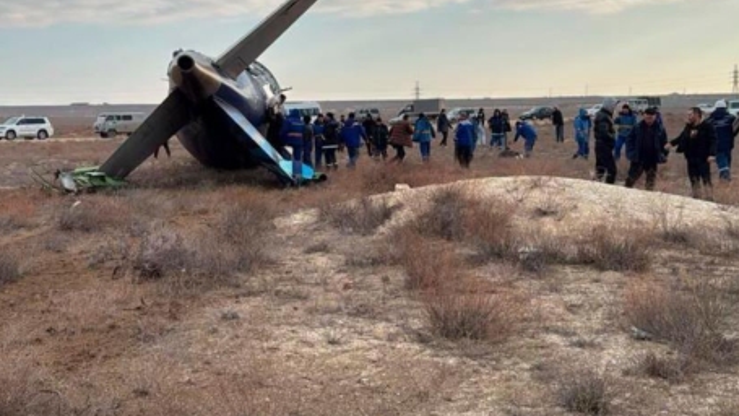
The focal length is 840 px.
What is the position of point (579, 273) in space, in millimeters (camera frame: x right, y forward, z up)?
(2545, 10427, -800)

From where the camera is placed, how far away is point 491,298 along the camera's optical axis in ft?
29.3

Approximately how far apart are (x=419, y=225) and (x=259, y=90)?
33.7ft

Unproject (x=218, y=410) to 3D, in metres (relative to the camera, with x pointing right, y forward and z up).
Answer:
(-1.08, 5.93, -1.44)

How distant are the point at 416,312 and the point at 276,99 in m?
15.6

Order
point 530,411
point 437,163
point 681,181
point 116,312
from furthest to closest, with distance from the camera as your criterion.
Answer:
point 437,163, point 681,181, point 116,312, point 530,411

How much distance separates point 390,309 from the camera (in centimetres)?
882

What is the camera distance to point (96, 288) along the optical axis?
985cm

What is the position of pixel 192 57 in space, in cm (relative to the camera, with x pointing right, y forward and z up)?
(-383, 1790, 325)

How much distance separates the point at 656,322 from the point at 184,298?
4.93m

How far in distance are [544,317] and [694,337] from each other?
1.52m

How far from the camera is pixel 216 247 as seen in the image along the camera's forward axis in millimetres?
11405

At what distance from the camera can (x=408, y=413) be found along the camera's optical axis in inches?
236

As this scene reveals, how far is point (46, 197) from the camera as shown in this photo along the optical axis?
19.2m

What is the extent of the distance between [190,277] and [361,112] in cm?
4465

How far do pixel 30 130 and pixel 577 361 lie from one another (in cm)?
5684

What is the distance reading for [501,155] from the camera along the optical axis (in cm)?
2941

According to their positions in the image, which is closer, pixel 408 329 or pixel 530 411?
pixel 530 411

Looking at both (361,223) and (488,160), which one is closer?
(361,223)

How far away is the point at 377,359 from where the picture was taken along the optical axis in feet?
23.6

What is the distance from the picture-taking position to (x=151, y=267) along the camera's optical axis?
10.4 m

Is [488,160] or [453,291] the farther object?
[488,160]

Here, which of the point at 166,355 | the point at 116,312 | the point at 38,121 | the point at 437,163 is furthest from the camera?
the point at 38,121
